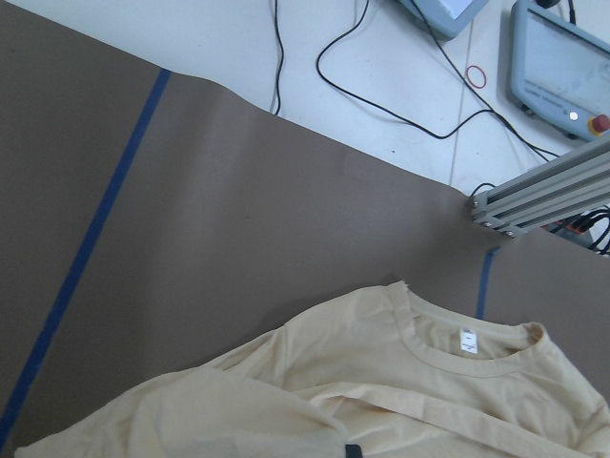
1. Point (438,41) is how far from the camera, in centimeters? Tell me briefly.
The camera is 73.3cm from point (438,41).
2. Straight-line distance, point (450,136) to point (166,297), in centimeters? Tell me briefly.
Around 50.4cm.
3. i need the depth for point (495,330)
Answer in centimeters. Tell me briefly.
It's about 48.0cm away.
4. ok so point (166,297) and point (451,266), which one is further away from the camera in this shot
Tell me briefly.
Farther: point (451,266)
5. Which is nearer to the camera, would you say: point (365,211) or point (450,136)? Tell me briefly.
The nearer one is point (365,211).
